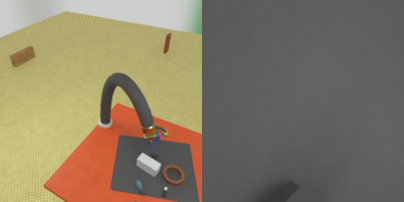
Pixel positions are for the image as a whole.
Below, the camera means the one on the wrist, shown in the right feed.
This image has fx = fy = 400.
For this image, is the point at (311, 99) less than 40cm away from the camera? Yes.
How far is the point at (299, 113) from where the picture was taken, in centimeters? 16.0cm.
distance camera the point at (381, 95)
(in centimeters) 16.7cm.
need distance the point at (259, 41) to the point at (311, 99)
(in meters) 0.031m.
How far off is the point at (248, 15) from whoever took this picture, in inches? 6.3in.
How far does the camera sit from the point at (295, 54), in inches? 6.4in.
